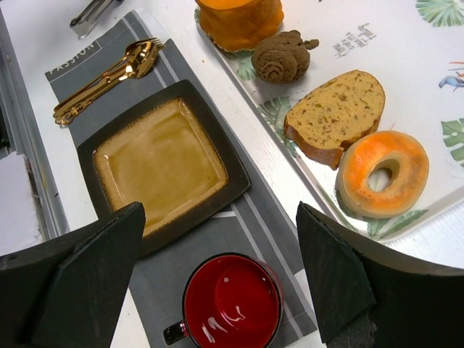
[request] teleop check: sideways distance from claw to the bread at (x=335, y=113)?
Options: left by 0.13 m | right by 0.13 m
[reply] right by 0.13 m
